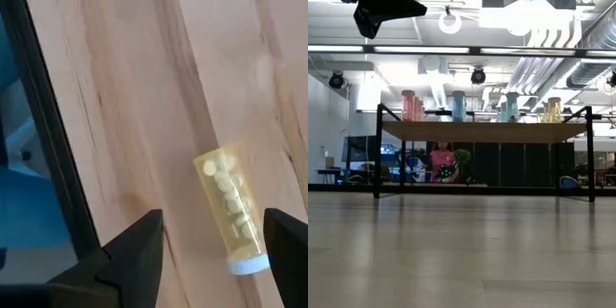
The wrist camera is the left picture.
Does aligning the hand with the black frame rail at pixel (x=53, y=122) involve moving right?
No
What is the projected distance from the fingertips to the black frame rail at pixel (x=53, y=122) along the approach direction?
10.4 centimetres
